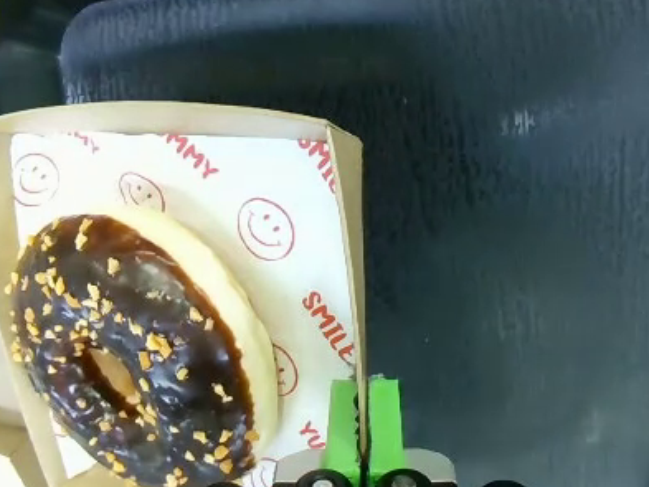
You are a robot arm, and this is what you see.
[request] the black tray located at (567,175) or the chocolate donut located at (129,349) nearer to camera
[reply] The chocolate donut
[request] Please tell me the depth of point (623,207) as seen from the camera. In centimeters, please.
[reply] 19.2 centimetres
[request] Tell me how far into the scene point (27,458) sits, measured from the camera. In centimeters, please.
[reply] 28.8 centimetres
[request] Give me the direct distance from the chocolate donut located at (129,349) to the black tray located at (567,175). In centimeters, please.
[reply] 14.8 centimetres
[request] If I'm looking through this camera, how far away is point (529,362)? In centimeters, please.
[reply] 22.3 centimetres
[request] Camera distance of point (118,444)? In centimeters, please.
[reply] 16.3 centimetres
